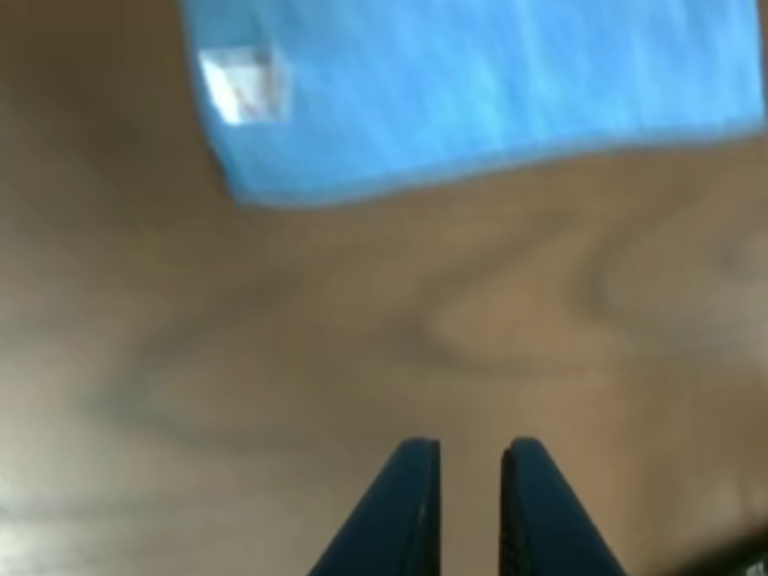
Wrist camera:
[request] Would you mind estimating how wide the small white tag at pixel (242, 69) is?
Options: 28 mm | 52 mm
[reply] 28 mm
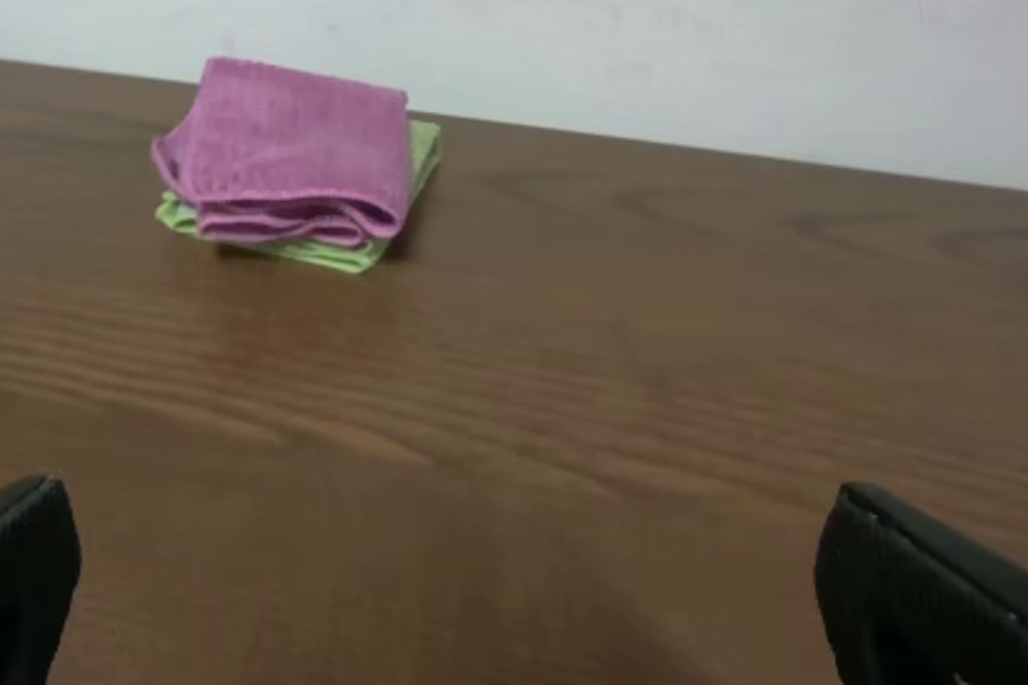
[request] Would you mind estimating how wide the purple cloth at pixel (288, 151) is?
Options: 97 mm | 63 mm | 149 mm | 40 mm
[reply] 149 mm
